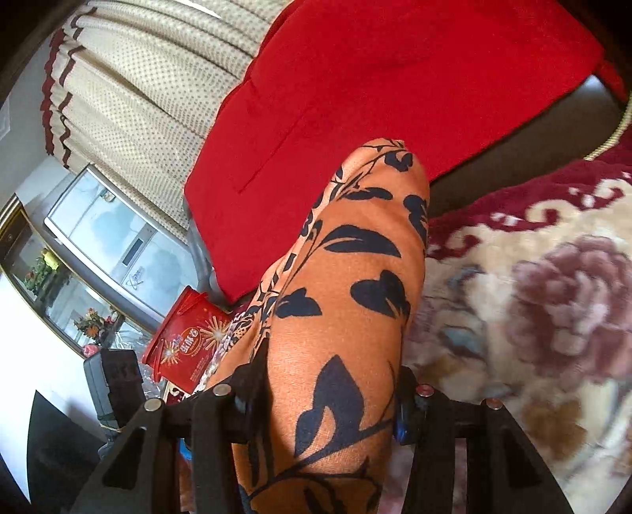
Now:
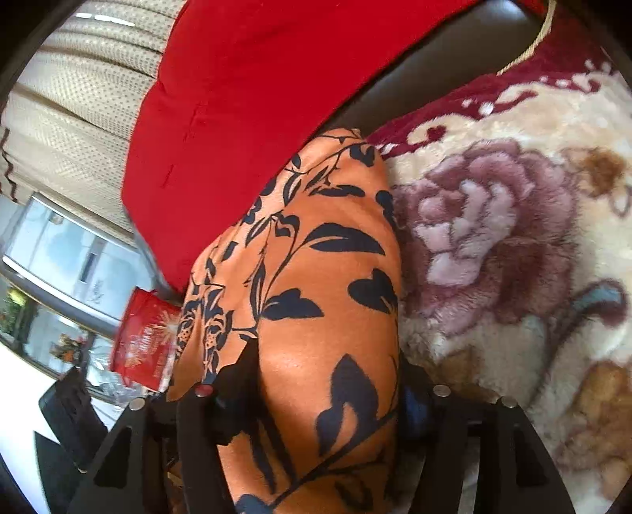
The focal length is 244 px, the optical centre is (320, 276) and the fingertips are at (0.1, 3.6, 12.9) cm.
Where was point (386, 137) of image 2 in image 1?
[504, 206]
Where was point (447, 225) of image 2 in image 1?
[566, 306]
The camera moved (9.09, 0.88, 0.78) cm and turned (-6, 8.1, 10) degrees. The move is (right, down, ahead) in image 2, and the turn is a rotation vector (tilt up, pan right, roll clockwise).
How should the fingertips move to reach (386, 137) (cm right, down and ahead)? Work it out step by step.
Same point in image 1: (504, 206)
Lens distortion: too large to triangulate
Depth by eye ≈ 21.3 cm
Right of the camera ≈ 6.7 cm
Down from the camera ≈ -14.2 cm
From the fingertips = (right, down, depth) - fingertips = (6.7, -14.2, 21.3) - (0.1, 3.6, 12.9) = (6.6, -17.8, 8.4) cm
Would closing now pinch that exact spot? no
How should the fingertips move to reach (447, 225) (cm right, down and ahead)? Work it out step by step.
Same point in image 1: (566, 306)
Lens distortion: too large to triangulate
Depth by eye ≈ 12.4 cm
Right of the camera ≈ 7.3 cm
Down from the camera ≈ -2.9 cm
From the fingertips = (right, down, depth) - fingertips = (7.3, -2.9, 12.4) - (0.1, 3.6, 12.9) = (7.2, -6.5, -0.5) cm
Would closing now pinch that exact spot? no
